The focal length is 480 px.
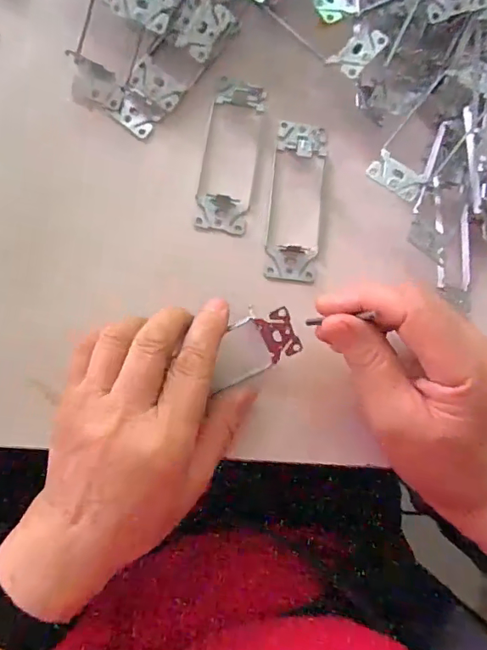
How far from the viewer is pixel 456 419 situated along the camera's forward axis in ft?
0.76

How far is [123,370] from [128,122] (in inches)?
6.74

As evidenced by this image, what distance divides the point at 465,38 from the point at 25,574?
0.39m

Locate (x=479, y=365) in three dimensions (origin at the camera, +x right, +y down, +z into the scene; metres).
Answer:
(0.111, 0.019, 0.224)

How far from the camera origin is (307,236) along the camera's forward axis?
1.016 feet

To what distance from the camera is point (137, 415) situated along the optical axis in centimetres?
23.9

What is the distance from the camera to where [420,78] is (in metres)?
0.31

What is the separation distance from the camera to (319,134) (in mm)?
317

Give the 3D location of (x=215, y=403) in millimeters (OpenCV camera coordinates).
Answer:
(-16, 47, 283)

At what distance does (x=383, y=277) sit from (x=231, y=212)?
4.14 inches

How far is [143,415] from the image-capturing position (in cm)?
24.0

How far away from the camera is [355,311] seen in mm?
240

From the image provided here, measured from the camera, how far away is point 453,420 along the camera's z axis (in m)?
0.23

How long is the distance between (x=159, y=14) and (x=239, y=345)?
20.6cm

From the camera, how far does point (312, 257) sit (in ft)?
1.01

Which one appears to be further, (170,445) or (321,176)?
(321,176)

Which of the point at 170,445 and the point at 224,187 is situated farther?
the point at 224,187

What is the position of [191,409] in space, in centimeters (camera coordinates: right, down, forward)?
(-2.7, 4.4, 24.6)

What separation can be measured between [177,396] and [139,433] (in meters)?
0.03

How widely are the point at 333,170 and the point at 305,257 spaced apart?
0.205ft
